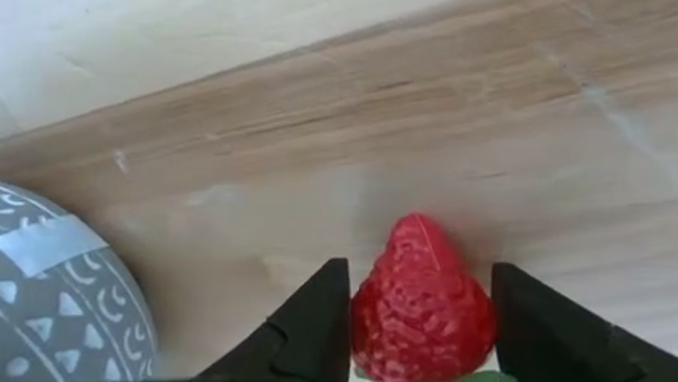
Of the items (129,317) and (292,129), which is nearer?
(292,129)

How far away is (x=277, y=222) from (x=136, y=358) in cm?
5.4

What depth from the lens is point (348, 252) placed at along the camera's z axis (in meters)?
0.123

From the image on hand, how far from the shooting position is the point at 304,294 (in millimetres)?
88

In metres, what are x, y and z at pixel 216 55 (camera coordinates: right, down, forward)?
(-0.026, -0.029, 0.111)

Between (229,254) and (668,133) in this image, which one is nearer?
(668,133)

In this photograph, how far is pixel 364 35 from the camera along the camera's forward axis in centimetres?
9.7

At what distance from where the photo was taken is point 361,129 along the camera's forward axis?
0.107m

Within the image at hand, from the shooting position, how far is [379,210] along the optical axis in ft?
0.374

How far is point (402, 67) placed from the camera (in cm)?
9.7

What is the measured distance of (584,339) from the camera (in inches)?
2.61

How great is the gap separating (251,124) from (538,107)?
0.063 meters

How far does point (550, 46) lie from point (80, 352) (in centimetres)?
12.0

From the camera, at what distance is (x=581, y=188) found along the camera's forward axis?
95mm

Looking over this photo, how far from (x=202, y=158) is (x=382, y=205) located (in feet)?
0.152

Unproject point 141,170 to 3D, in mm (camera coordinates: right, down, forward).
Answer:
(-51, -5, 134)

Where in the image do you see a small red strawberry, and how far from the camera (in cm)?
(420,324), 9.1 cm

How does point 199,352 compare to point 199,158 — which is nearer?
point 199,158
